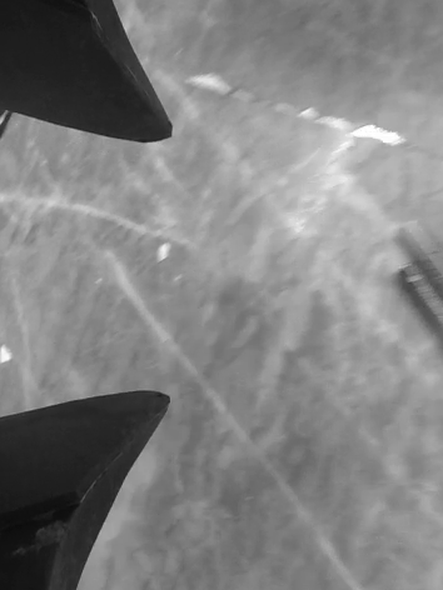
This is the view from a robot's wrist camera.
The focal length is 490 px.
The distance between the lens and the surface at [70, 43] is 8.7 centimeters.
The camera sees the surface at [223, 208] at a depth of 23.0 centimeters.
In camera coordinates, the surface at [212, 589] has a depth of 20.9 centimeters.
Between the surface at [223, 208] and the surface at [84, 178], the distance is 8.4 centimeters.
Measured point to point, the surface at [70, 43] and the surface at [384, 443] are 17.3 centimeters apart.
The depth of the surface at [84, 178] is 26.2 centimeters.
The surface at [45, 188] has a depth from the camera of 27.1 centimeters.
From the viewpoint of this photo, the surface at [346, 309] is 20.4 centimeters away.
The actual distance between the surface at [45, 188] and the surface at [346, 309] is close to 17.6 centimeters.
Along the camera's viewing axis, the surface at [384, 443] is 19.2 centimeters out.
